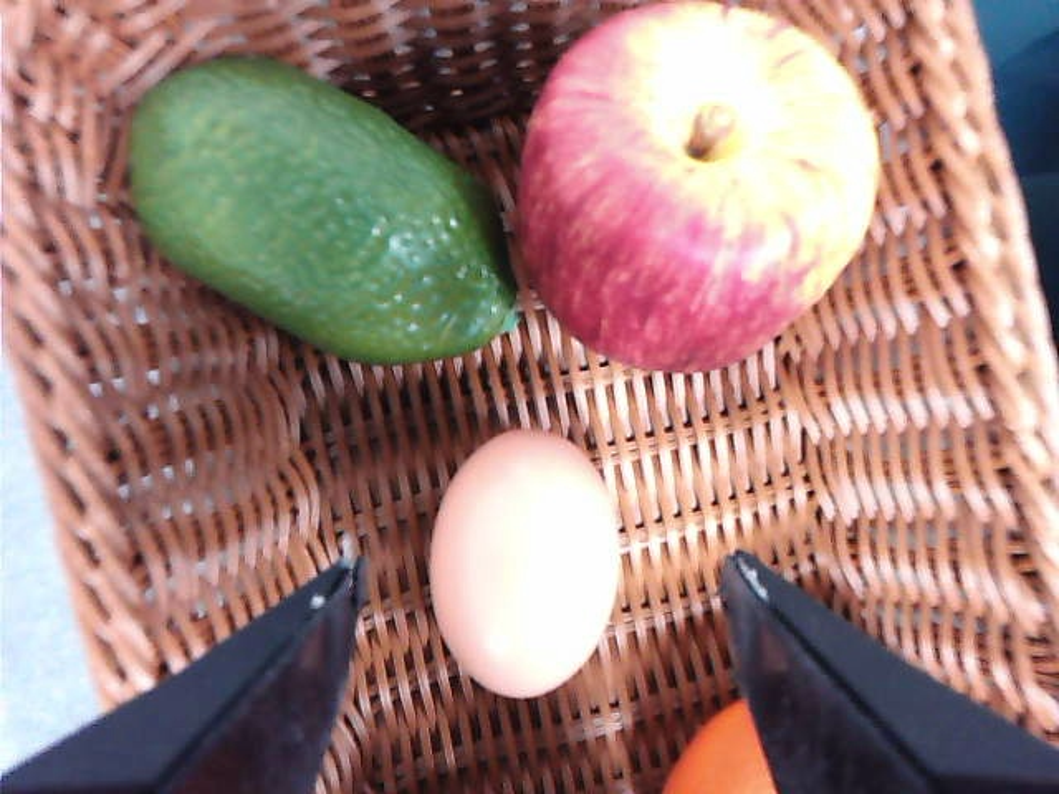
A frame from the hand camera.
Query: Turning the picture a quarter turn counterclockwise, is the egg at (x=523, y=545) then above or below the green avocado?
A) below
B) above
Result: B
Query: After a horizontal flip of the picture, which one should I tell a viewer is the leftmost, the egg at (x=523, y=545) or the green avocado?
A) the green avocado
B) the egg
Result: B
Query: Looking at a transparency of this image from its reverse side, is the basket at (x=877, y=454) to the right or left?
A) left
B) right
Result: A
